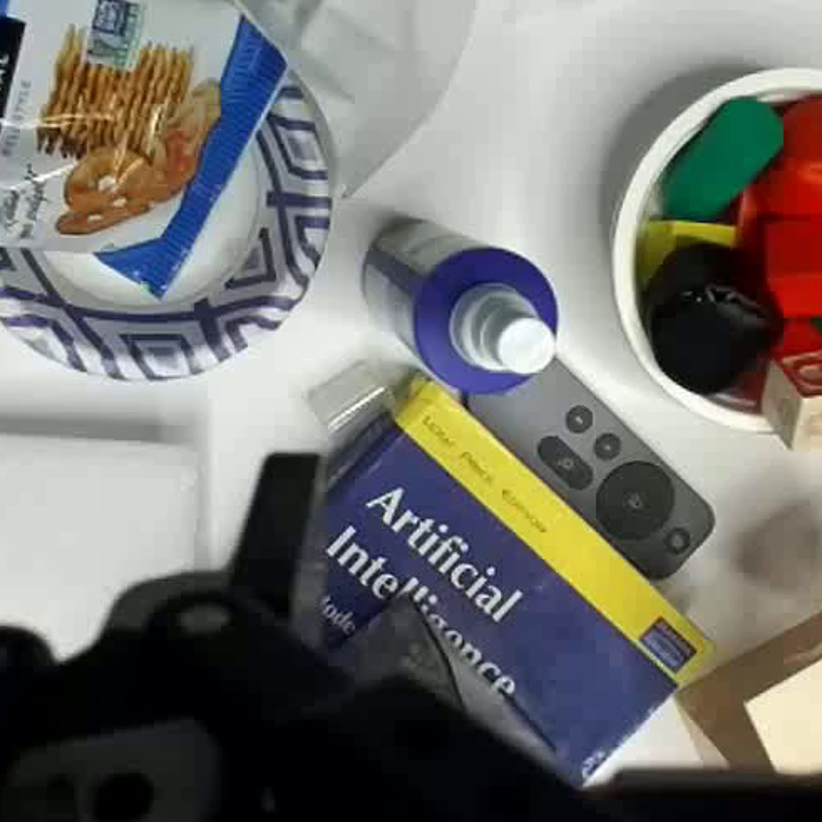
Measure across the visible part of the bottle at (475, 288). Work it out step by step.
Real size ≈ 4.8 cm
Edges: (413, 350), (512, 252)
Size in pixels = √((512 - 413)² + (350 - 252)²) = 139 px
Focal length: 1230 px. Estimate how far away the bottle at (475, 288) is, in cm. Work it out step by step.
Distance = focal length × real size / size in pixels = 1230 × 4.8 / 139 = 42.5 cm
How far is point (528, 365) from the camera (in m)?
0.40
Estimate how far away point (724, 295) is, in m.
0.49
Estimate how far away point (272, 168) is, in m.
0.52
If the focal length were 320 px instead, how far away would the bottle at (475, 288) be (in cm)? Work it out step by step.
Distance = focal length × real size / size in pixels = 320 × 4.8 / 139 = 11.1 cm
